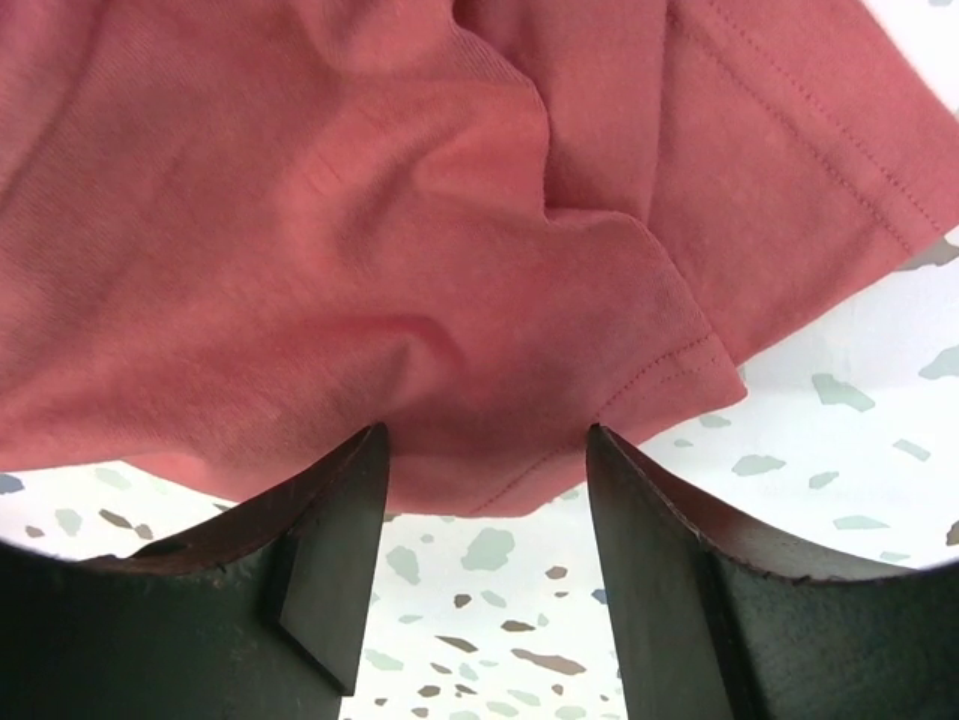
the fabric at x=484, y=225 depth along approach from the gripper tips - 0.03 m
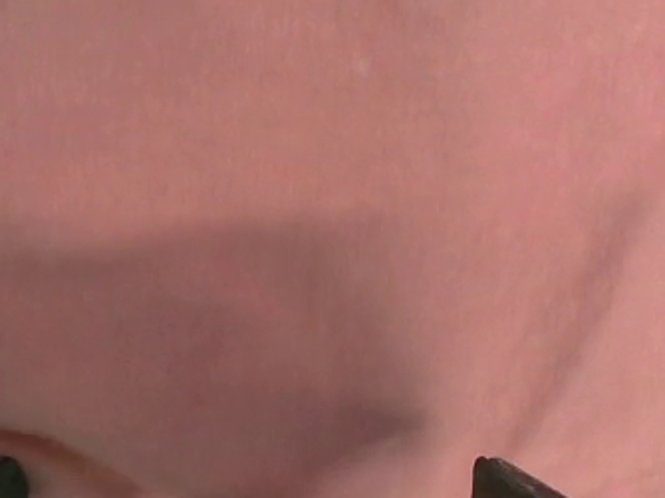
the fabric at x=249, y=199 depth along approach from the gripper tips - 0.03 m
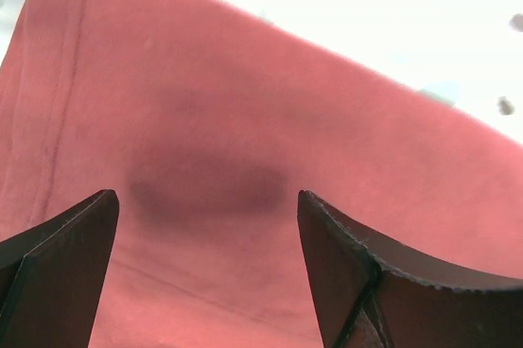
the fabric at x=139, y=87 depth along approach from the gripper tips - 0.04 m
